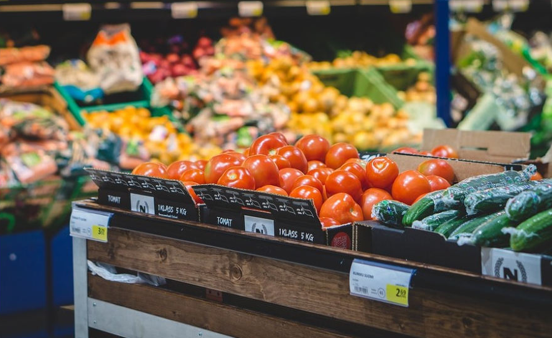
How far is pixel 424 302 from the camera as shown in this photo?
4.85 feet

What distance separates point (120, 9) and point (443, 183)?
3.14 metres

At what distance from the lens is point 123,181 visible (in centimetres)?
212

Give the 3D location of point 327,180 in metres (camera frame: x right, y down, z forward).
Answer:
(0.16, 0.04, 2.00)

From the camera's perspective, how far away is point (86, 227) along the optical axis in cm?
219

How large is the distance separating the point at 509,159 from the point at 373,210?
1.33m

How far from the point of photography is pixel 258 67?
520 centimetres

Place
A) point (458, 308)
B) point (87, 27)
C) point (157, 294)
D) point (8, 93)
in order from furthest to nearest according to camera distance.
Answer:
point (87, 27) > point (8, 93) > point (157, 294) > point (458, 308)

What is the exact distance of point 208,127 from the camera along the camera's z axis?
441cm

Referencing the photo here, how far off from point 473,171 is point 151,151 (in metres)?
2.51

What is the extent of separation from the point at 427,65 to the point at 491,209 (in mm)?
4452

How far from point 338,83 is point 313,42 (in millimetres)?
687

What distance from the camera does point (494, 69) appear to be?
550 cm

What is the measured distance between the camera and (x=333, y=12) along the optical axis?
5.30 metres

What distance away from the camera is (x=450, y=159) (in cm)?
221

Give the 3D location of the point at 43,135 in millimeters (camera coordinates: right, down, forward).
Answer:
(-1414, -207, 3930)

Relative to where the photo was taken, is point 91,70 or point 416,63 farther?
point 416,63

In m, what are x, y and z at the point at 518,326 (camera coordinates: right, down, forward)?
(0.51, 0.33, 1.35)

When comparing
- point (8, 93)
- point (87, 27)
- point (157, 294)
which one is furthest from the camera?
point (87, 27)

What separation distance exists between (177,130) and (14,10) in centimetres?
131

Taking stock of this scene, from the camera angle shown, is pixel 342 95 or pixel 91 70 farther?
pixel 342 95

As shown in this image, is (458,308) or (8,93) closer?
(458,308)

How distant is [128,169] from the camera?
3958 millimetres
